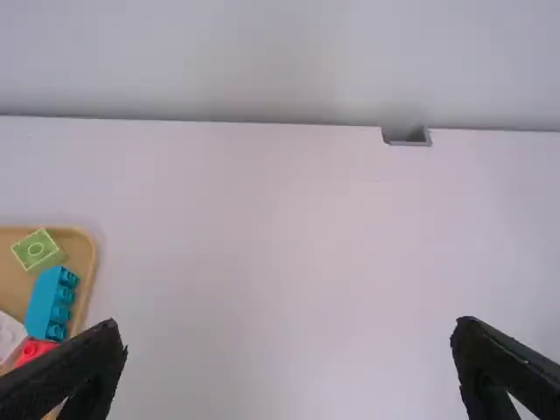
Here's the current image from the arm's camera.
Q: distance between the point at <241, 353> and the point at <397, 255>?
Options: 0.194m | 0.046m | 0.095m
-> 0.194m
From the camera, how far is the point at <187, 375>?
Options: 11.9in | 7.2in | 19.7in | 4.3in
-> 11.9in
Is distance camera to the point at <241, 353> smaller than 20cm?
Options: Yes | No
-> No
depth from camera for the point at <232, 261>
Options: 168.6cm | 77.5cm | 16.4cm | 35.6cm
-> 35.6cm
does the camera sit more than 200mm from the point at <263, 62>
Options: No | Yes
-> Yes
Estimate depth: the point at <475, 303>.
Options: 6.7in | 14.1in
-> 14.1in
